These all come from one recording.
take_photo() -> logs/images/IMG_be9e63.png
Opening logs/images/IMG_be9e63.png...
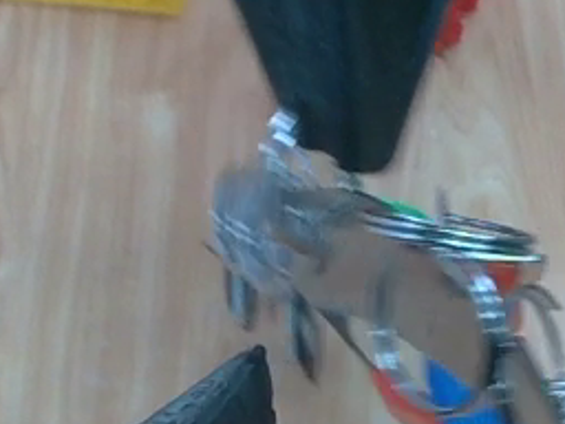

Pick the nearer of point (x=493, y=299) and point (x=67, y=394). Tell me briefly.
Should be point (x=493, y=299).
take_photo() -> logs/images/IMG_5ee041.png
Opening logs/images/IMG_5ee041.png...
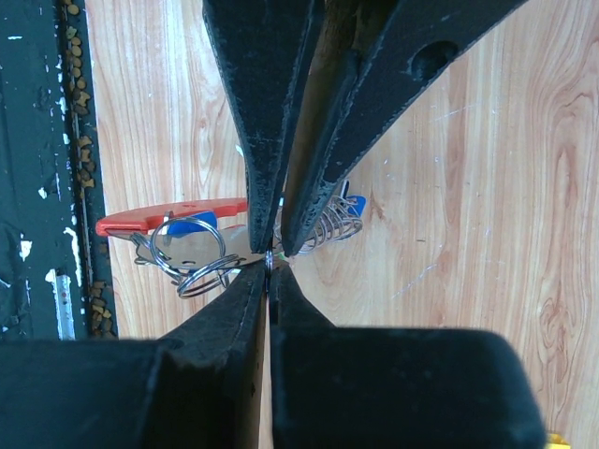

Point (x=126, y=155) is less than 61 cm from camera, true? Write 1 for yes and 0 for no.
1
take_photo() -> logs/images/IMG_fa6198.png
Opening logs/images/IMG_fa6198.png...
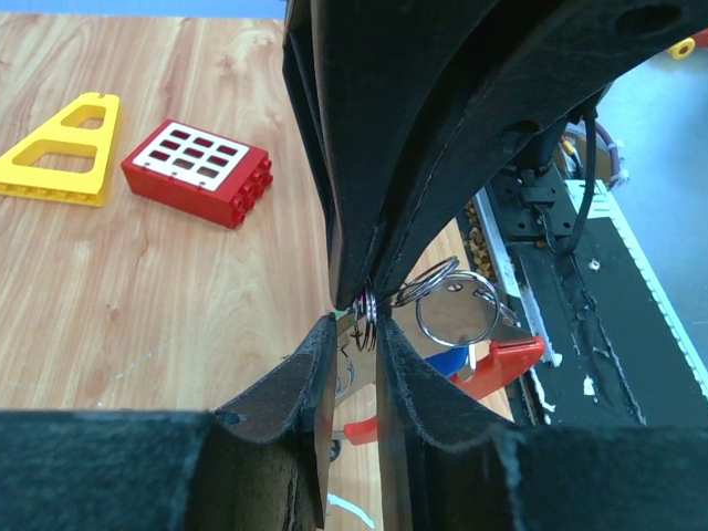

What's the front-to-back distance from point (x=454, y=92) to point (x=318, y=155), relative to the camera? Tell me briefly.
Approximately 6.1 cm.
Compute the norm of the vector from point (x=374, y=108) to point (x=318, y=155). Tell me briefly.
approx 6.5 cm
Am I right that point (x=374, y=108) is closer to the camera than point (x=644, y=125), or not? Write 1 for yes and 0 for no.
1
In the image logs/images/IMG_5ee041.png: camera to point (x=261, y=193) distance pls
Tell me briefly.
Somewhere near 10.2 cm.
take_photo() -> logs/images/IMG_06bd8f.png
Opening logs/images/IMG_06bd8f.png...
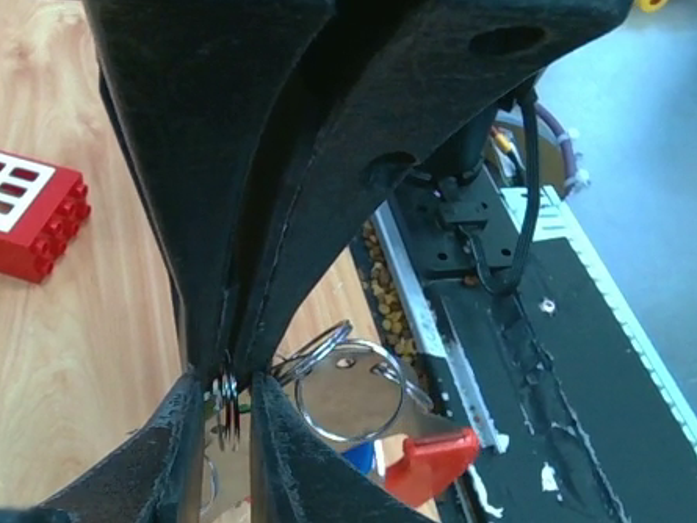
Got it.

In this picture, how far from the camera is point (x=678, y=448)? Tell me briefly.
36.2 cm or so.
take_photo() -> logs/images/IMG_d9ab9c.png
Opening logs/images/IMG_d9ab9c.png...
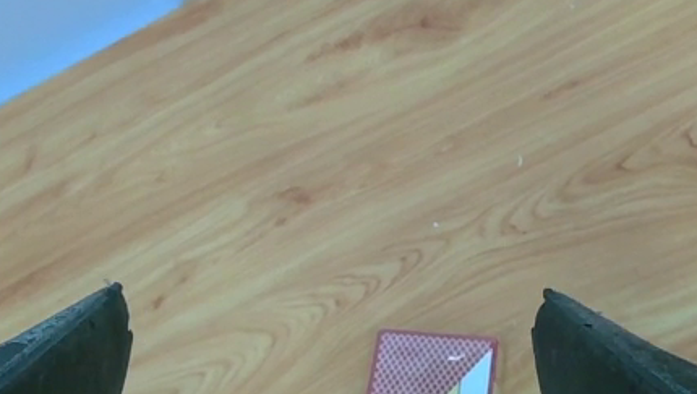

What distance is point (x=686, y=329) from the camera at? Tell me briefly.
Approximately 34.9 cm.
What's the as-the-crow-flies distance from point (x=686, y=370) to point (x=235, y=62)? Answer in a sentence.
I get 48.7 cm.
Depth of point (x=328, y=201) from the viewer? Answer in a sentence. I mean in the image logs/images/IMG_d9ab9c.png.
It's about 45.6 cm away.
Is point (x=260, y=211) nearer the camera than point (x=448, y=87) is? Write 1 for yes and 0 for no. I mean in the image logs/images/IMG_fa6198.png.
0
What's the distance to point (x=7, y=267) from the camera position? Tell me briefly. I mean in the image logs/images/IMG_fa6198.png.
Approximately 34.6 cm.
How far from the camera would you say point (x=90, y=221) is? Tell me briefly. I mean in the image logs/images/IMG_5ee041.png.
Depth: 29.3 cm.
